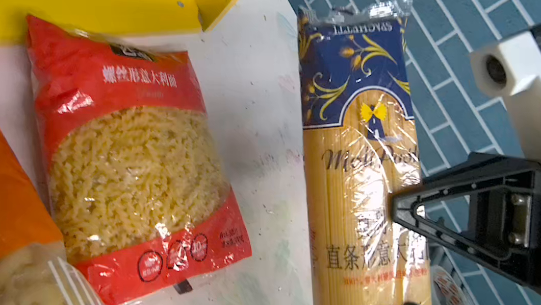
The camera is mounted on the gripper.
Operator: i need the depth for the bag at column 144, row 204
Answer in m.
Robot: I'd say 0.274 metres.
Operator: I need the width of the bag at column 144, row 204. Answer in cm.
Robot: Looks like 14.7 centimetres.
